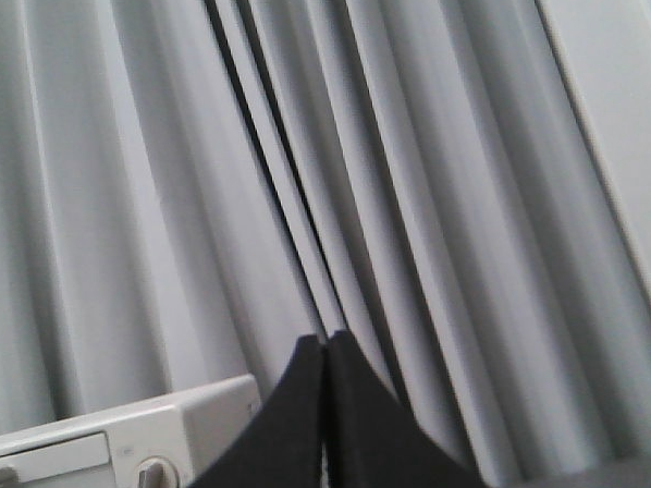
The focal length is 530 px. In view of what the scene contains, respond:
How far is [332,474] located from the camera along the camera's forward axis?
93 millimetres

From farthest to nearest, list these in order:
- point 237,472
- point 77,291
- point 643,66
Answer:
1. point 77,291
2. point 643,66
3. point 237,472

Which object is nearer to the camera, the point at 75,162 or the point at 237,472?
the point at 237,472

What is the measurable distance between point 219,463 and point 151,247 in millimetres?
738

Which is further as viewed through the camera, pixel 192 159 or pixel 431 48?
pixel 192 159

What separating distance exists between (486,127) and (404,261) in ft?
0.703

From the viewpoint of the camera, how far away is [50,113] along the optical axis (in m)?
0.792

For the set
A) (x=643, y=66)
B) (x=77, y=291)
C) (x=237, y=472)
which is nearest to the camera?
(x=237, y=472)

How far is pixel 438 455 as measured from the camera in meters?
0.071

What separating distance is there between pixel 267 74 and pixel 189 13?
0.152 m

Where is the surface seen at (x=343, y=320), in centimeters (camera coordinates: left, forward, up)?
(-2.5, 74.2, -10.6)

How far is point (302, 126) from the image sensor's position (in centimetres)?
75.3

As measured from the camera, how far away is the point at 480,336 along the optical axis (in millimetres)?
718

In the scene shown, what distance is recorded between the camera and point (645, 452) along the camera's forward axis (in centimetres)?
66.2

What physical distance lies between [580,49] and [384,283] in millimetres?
416

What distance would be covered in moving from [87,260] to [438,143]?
539 mm

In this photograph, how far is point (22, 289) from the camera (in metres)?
0.801

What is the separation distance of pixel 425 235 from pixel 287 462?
66.5 cm

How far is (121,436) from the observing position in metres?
0.430

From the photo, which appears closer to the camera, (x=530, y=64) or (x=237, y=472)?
(x=237, y=472)

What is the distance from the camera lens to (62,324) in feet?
2.554

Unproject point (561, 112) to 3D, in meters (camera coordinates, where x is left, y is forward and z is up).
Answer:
(-0.325, 0.732, 0.181)

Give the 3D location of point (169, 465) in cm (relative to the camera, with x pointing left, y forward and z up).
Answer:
(11.9, 41.8, -16.9)
